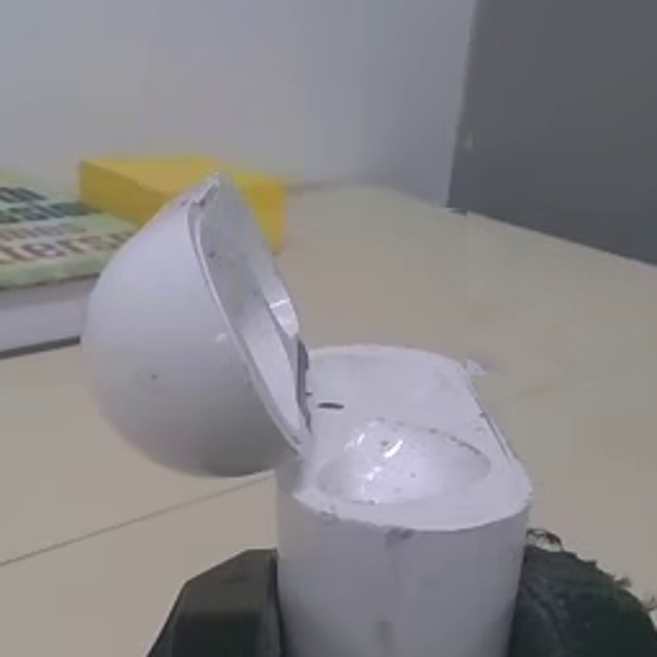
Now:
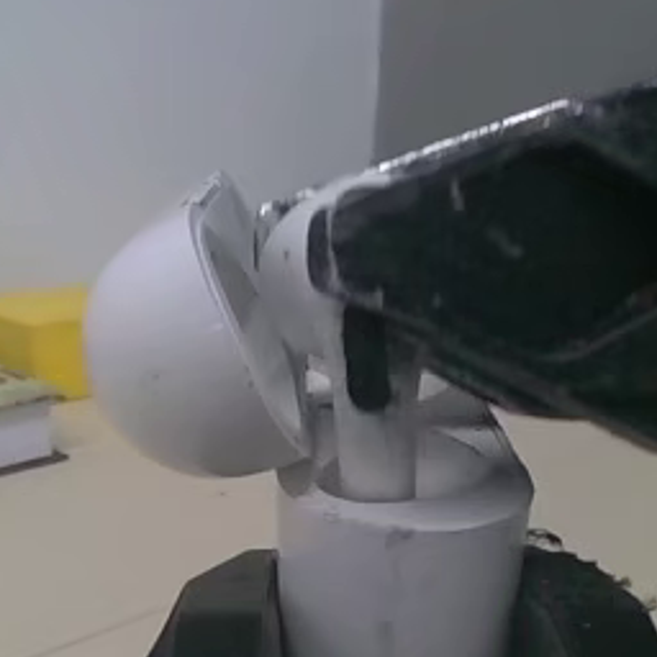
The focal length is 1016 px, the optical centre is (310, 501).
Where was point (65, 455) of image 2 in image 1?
hidden
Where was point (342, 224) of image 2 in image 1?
moved
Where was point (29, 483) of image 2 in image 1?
hidden
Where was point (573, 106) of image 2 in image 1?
moved
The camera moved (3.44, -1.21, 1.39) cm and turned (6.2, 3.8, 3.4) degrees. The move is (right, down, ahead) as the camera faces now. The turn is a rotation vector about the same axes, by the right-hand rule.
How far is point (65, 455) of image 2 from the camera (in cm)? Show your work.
Same point in image 1: hidden, so can't triangulate
Depth ≈ 51.6 cm
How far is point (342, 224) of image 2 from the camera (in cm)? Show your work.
Same point in image 1: it moved, so can't triangulate
Depth ≈ 6.3 cm
